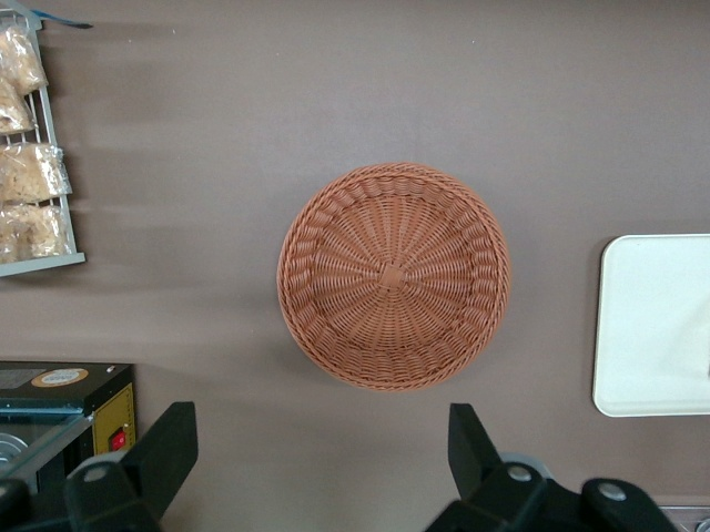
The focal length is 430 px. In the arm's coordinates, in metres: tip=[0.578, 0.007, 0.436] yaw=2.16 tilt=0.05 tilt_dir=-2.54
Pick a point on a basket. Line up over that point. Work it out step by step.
Basket: at (393, 279)
Going straight down, the gripper lands at: (347, 274)
Error right in the picture ~ 0.061 m
Error up in the picture ~ -0.010 m
Picture right, in the arm's axes = (cos(yaw), sin(yaw)) = (cos(2.16), sin(2.16)) = (-0.556, 0.831)
Picture up, in the arm's axes = (-sin(yaw), cos(yaw)) = (-0.831, -0.556)
Move = error right * picture right + error up * picture up = 0.061 * (-0.556, 0.831) + (-0.010) * (-0.831, -0.556) = (-0.026, 0.056) m
New position = tip + move = (0.578, 0.007) + (-0.026, 0.056) = (0.552, 0.063) m
Distance to move = sqrt((-0.026)**2 + 0.056**2) = 0.062 m
Lined up before the move (within 0.02 m)? 0.062 >= 0.02, so no
